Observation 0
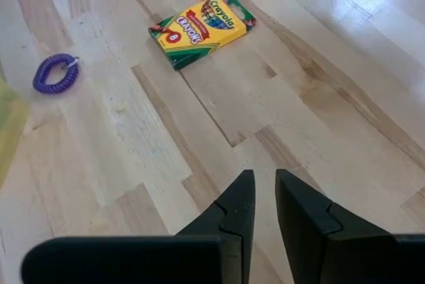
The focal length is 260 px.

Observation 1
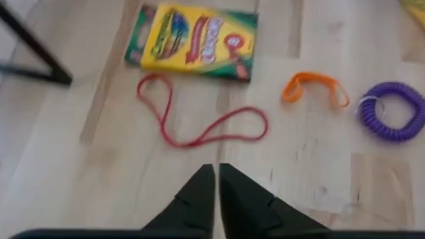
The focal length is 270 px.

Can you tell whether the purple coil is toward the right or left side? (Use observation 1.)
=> Right
